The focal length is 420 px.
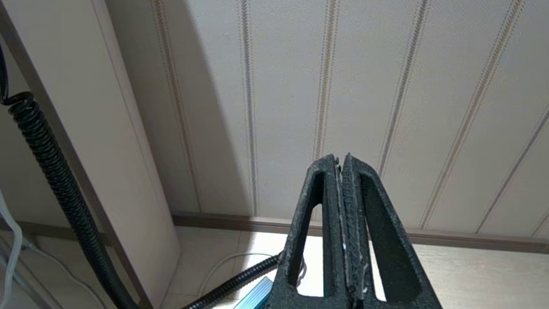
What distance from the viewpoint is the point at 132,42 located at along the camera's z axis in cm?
67.1

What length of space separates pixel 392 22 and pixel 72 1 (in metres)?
0.40

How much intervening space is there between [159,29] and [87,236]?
0.32 metres

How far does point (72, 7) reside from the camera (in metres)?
0.50

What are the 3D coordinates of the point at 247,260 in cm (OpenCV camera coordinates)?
(-5.9, 23.5, 91.6)

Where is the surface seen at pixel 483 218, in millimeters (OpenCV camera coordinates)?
(433, 133, 829)

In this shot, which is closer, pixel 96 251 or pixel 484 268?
pixel 96 251

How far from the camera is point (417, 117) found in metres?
0.68

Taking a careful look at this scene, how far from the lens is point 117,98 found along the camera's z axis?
0.62m

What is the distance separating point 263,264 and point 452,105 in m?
0.50

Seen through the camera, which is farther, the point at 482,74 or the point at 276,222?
the point at 276,222

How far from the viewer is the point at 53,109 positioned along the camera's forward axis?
1.517ft

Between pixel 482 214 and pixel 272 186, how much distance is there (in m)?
0.43

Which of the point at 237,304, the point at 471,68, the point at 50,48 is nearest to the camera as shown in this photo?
the point at 50,48

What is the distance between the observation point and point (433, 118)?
0.67 m

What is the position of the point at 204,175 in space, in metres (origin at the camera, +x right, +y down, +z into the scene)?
(-0.143, 0.044, 0.875)

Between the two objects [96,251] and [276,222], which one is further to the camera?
[276,222]

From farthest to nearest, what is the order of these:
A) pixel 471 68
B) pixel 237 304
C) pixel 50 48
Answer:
1. pixel 237 304
2. pixel 471 68
3. pixel 50 48

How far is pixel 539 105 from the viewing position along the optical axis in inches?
24.45

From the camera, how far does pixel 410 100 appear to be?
2.156 ft

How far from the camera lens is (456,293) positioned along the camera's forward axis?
80.4 centimetres

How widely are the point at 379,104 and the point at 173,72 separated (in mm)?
338

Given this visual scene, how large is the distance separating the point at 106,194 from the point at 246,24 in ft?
1.02
